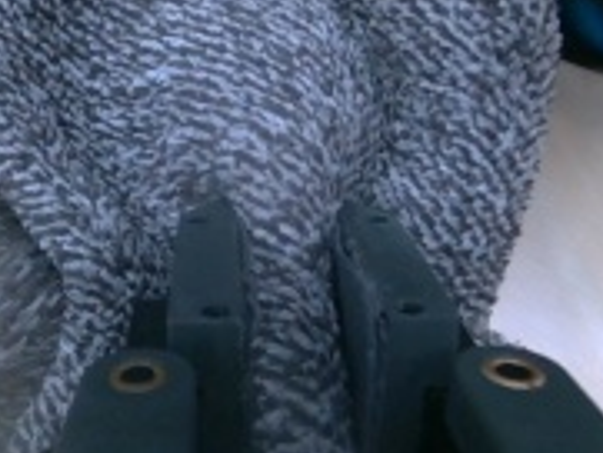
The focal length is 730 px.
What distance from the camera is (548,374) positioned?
7.0 centimetres

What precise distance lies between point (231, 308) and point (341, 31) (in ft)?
0.17

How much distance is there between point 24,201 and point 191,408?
42mm

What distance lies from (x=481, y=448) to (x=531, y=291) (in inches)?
3.22

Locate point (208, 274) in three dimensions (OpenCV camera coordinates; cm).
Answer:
(-1.0, 0.5, 7.7)

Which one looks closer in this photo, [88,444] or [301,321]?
[88,444]

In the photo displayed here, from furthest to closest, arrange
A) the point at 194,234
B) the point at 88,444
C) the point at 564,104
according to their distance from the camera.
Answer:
the point at 564,104, the point at 194,234, the point at 88,444

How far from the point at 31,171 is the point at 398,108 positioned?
2.01 inches

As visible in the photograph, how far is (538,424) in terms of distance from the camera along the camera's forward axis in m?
0.06

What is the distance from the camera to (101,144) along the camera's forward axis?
96 millimetres

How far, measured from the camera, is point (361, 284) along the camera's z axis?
7.9 cm

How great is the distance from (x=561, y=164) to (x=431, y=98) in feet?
0.18

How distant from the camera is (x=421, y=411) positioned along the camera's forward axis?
74 mm

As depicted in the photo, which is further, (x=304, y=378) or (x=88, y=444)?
(x=304, y=378)

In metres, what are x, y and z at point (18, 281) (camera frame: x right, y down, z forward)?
(-0.036, 0.007, 0.088)

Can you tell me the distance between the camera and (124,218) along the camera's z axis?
0.09 meters

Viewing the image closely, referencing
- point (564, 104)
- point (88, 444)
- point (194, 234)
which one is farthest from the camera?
point (564, 104)

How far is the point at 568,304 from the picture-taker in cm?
13.7

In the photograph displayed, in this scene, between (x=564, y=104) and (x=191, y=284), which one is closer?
(x=191, y=284)

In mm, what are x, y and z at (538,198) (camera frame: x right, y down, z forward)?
(45, -6, 145)

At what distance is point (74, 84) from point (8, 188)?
0.02 metres

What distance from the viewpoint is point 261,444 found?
0.08 metres

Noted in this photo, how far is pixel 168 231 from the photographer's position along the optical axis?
93 mm
